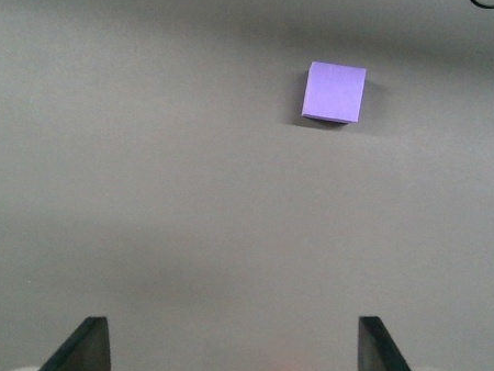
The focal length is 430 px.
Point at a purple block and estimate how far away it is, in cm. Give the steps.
Position in the image: (334, 86)
Opposite edges: (307, 88), (361, 97)
Apparent size = √((361 - 307)² + (97 - 88)²) = 55 px
Physical size ≈ 6.2 cm
Depth = focal length · physical size / apparent size = 430 · 6.2 / 55 = 48.5 cm
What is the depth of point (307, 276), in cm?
56.1
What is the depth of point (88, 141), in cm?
56.4
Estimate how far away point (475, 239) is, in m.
0.543
